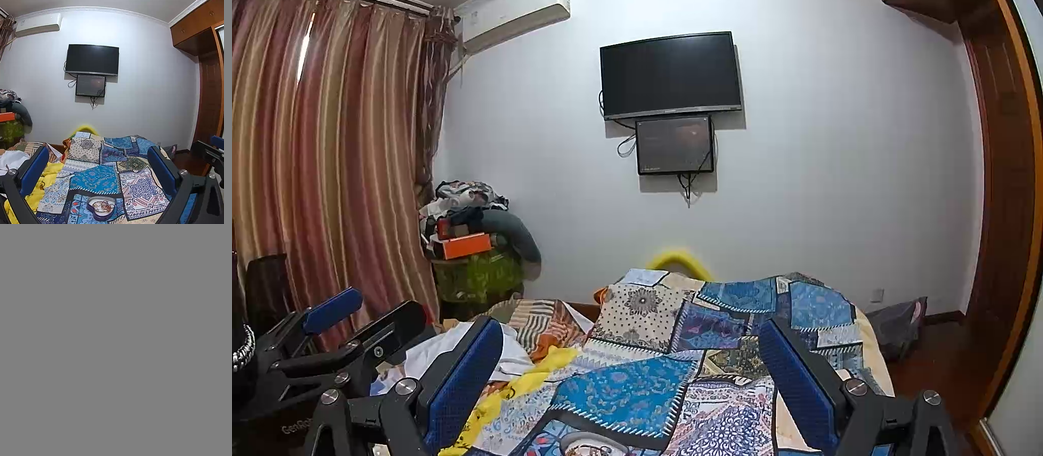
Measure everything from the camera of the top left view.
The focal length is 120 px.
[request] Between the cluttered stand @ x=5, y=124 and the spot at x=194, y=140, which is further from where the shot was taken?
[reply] spot at x=194, y=140
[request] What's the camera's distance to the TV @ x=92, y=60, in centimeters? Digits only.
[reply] 150.5
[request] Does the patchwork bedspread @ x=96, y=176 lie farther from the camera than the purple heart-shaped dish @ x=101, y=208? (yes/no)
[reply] Yes.
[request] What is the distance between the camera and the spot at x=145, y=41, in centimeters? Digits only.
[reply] 165.8
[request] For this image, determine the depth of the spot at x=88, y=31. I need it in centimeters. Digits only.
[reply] 149.7
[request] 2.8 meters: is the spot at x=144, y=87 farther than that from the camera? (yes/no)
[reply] No.
